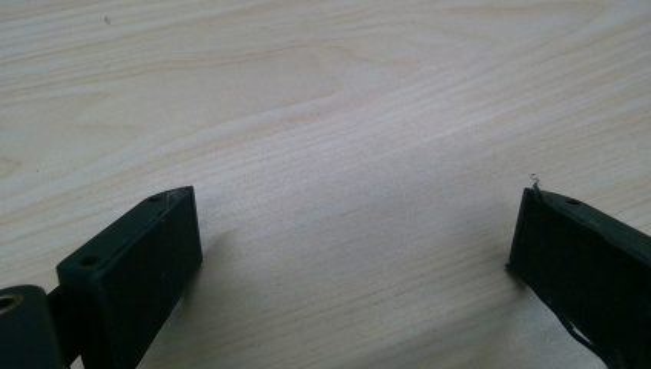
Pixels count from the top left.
The distance between the lens and the spot at column 628, row 122 is 5 inches.
From where the picture was taken, the spot at column 212, row 128 is about 5 inches away.
The segment joining the spot at column 327, row 26 and the spot at column 220, row 302 has a length of 5 inches.
Seen from the camera, the spot at column 220, row 302 lies at a depth of 4 inches.
